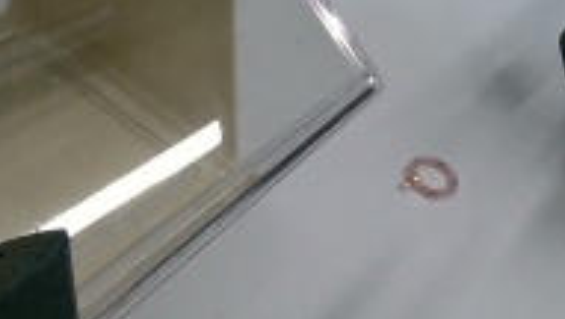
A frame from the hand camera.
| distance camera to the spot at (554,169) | 0.35 m |
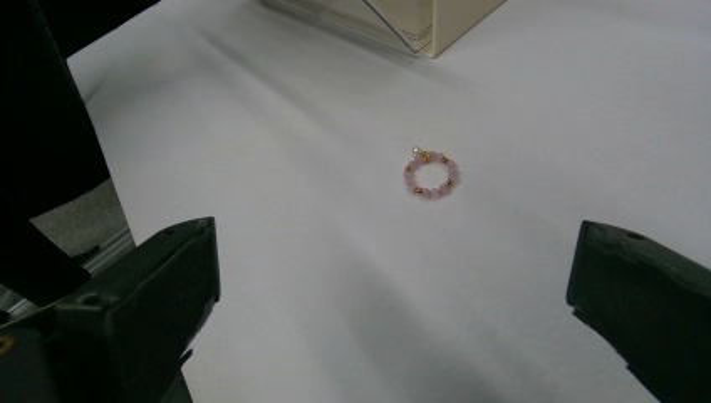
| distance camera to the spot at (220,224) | 0.21 m |
